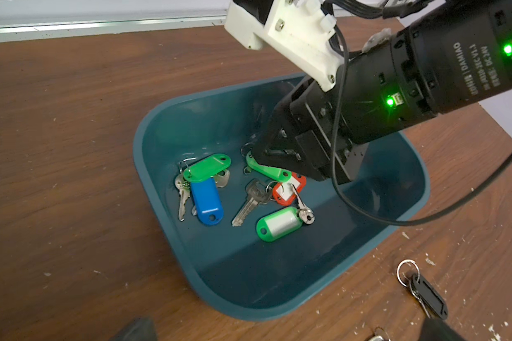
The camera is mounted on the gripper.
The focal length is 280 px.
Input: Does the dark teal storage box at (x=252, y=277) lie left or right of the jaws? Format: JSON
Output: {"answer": "left"}
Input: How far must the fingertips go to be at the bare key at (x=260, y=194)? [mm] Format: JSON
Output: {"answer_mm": 183}
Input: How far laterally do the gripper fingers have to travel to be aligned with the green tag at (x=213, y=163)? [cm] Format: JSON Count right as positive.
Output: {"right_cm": -6.4}
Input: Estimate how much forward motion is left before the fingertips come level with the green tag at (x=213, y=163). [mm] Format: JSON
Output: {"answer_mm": 173}
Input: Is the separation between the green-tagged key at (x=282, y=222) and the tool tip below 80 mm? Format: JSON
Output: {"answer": false}
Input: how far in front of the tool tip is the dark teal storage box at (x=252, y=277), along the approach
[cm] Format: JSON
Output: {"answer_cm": 10.7}
